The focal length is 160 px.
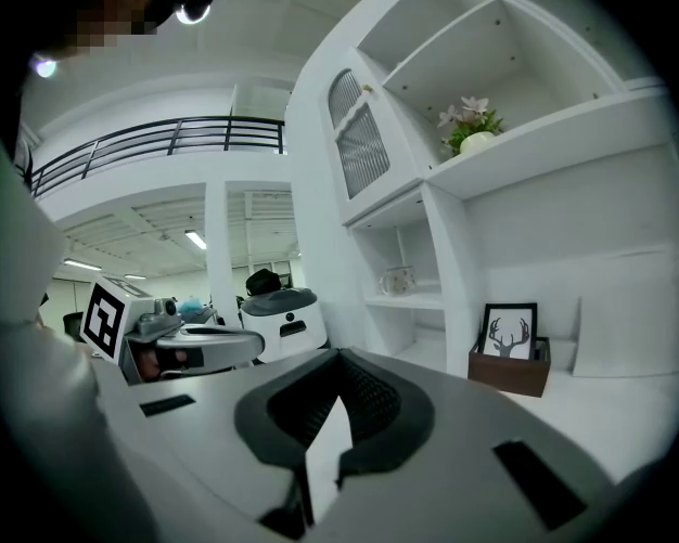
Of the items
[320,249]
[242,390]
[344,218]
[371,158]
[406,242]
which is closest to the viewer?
[242,390]

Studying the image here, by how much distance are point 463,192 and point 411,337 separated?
0.546 metres

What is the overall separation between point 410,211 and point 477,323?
37.0 centimetres

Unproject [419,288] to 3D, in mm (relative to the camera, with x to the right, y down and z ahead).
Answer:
(259, 57, 499)

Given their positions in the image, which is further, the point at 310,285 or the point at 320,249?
the point at 310,285

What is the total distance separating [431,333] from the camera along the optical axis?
0.556 metres

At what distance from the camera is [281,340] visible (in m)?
0.892

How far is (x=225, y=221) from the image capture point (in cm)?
149.3

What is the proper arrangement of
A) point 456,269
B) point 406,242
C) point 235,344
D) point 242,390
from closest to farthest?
1. point 242,390
2. point 235,344
3. point 456,269
4. point 406,242

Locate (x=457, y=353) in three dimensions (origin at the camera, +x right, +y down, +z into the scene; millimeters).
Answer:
(260, 183, 293)

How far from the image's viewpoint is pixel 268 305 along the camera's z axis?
92.2cm

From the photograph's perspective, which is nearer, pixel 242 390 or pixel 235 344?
pixel 242 390

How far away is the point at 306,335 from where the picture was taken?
97.5cm

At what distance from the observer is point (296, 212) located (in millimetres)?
1759

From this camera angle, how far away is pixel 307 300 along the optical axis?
1.051m

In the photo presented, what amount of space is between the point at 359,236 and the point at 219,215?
169.4 cm

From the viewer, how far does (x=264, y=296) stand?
0.975 meters

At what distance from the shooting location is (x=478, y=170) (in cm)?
23.1

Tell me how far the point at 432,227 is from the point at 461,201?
237 mm

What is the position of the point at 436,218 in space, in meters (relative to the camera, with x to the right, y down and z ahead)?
(0.189, -0.104, 0.283)

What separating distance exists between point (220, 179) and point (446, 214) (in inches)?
85.34

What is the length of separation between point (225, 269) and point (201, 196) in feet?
4.801

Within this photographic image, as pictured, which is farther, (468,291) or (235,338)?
(468,291)
